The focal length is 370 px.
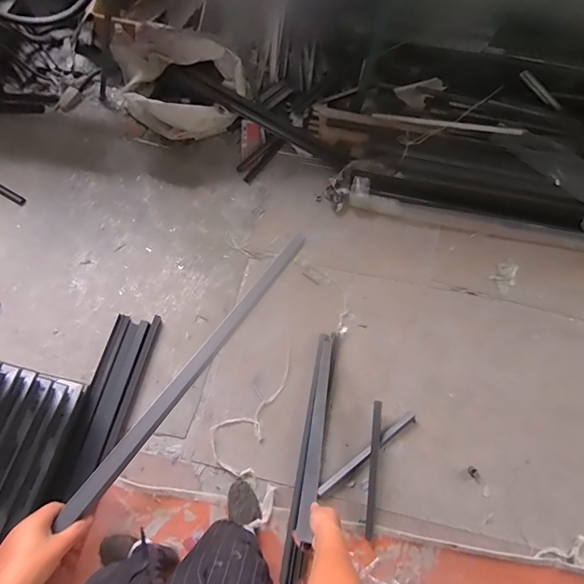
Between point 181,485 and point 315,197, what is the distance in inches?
49.47

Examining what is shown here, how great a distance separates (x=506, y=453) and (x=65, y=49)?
2.772m

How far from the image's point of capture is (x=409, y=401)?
1439 mm

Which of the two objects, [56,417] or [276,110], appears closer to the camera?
[56,417]

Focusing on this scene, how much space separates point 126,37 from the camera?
5.331ft

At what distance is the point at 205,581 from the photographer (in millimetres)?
494

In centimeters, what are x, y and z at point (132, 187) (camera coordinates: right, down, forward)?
(-71.6, -46.8, 167.1)

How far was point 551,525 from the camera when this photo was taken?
4.300 feet

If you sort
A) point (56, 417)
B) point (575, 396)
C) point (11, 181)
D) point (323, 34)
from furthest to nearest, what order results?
point (323, 34), point (11, 181), point (575, 396), point (56, 417)

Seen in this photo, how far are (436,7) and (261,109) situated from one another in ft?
3.207

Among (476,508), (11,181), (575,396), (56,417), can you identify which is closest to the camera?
(56,417)

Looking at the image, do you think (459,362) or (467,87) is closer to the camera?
(459,362)

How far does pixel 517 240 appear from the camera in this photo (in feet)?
5.500

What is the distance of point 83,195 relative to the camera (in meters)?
1.658

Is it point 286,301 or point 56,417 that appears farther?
point 286,301

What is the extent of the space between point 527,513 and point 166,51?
7.350 feet

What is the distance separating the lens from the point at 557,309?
5.178ft

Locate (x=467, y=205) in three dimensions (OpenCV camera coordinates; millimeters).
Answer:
(806, -396, 1711)

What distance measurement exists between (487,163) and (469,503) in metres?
1.361

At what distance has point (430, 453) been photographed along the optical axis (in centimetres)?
137.7

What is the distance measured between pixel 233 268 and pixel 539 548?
1494 mm

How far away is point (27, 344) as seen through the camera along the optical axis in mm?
1459

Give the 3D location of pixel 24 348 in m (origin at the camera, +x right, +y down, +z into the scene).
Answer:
(-1.041, 0.219, 1.450)
